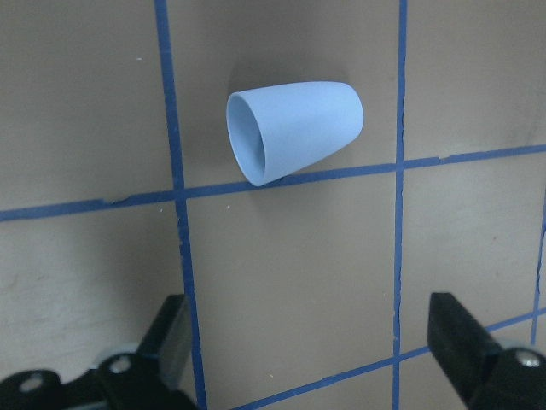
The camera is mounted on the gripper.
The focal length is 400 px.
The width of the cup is 6.9 cm.
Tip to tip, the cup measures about 11.8 cm.
